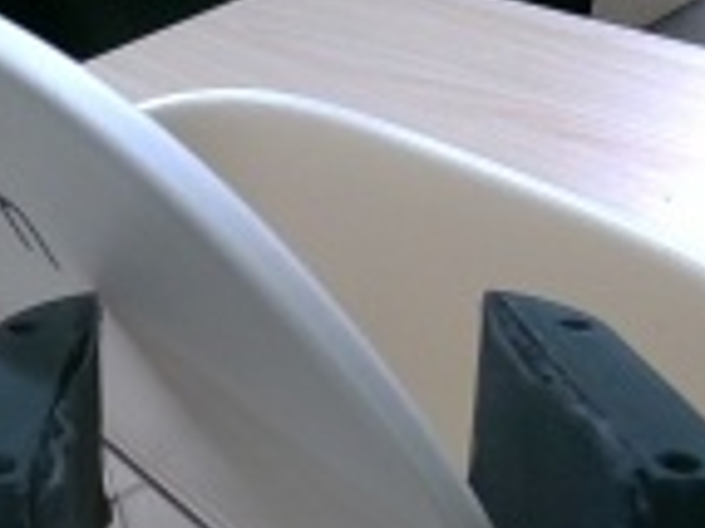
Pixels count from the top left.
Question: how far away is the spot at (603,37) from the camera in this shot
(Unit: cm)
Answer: 59.8 cm

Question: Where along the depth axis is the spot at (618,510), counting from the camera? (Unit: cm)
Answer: 7.6 cm

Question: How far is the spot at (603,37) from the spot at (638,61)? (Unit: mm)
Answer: 38 mm

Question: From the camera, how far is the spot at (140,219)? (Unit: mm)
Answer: 86 mm

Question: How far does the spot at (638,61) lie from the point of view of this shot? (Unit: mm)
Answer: 567 mm

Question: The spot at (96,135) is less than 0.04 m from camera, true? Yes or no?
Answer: No

